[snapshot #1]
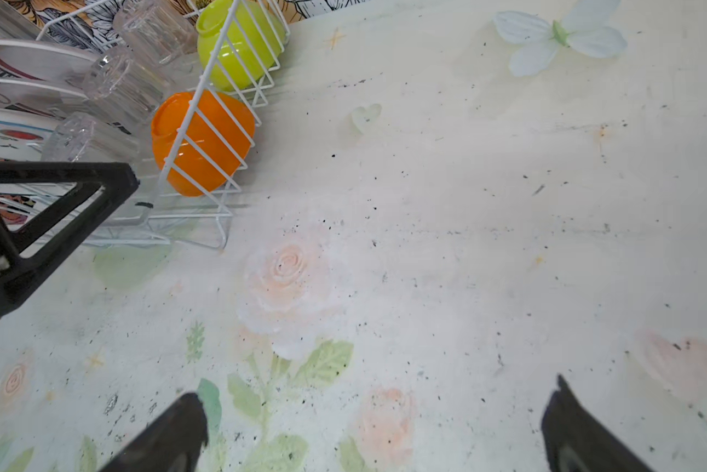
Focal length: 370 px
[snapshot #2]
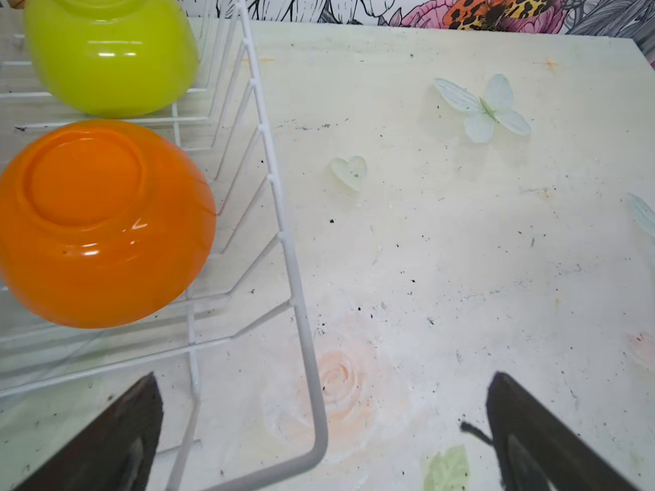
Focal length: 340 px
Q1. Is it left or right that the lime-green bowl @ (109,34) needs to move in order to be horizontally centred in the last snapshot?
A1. Right.

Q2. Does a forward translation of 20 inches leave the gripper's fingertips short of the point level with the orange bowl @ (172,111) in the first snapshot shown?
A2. No.

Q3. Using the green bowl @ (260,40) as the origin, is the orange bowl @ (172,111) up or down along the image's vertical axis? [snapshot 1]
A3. Down.

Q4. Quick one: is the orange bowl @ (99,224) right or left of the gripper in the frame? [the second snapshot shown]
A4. Left.

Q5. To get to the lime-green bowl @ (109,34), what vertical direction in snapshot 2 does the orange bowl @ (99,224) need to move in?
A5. Up.

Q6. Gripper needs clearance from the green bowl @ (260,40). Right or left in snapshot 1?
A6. Right.

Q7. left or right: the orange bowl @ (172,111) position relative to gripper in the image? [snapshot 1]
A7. Left.

